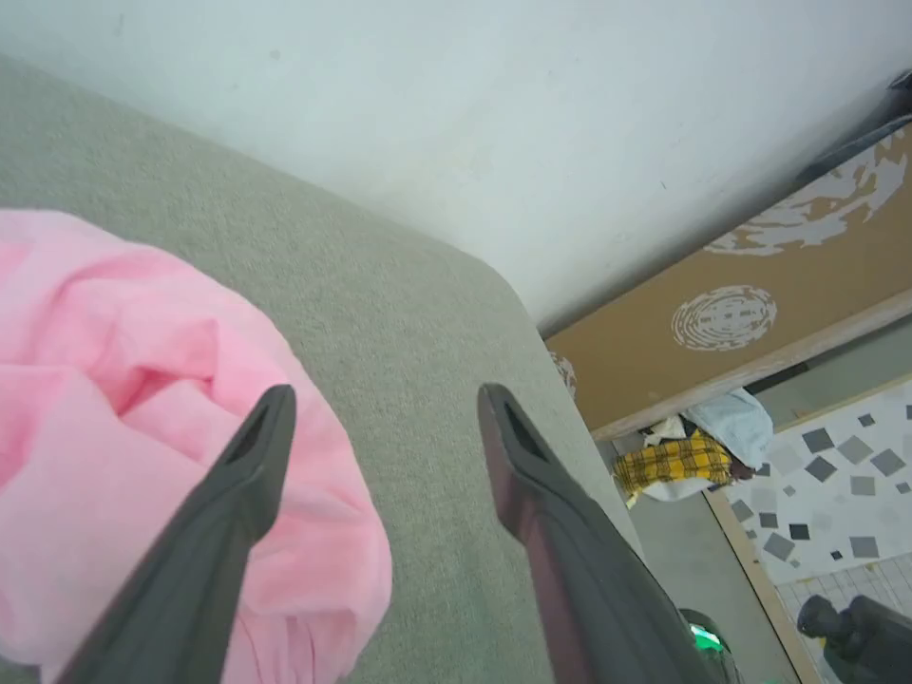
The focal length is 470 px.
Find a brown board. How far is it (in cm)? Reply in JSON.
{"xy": [796, 286], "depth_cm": 81.4}
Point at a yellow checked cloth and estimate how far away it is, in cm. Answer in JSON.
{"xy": [673, 460], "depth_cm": 124.1}
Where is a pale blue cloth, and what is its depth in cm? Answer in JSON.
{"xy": [734, 423], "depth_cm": 121.8}
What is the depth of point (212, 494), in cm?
7.4
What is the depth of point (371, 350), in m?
0.347
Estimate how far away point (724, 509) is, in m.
1.419
